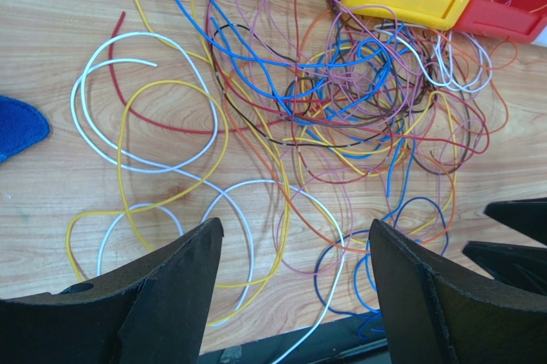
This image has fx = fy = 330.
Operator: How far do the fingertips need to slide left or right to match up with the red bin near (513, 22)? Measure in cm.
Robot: 21.4 cm right
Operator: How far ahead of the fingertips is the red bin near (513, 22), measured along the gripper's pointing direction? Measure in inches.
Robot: about 10.0 in
